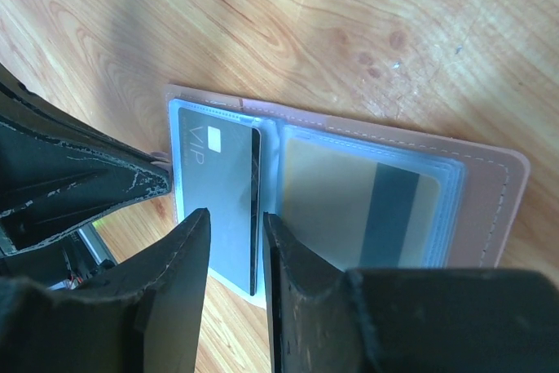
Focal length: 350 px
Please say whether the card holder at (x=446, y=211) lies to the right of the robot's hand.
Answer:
yes
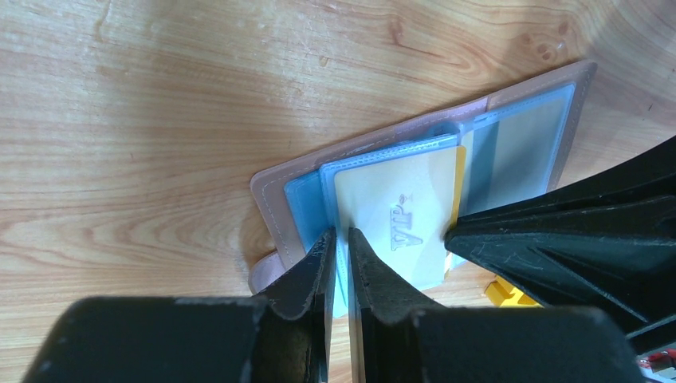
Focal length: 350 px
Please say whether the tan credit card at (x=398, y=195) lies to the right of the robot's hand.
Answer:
yes
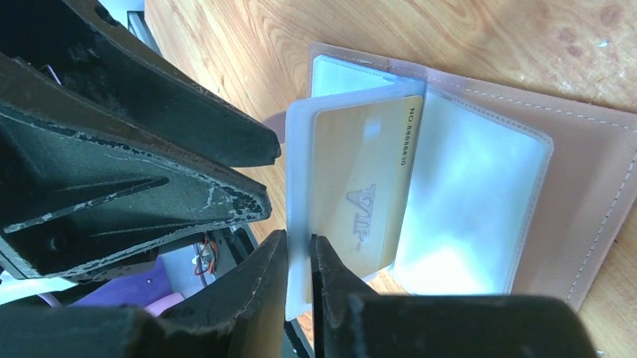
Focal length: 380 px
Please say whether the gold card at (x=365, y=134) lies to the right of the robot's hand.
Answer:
yes
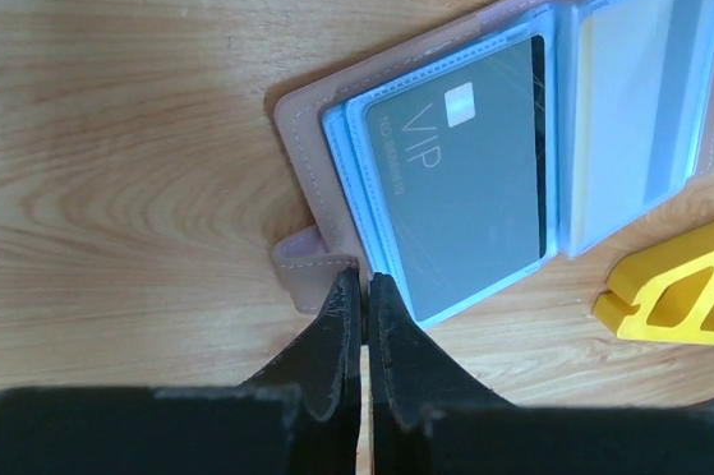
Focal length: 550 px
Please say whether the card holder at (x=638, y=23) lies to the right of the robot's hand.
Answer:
yes
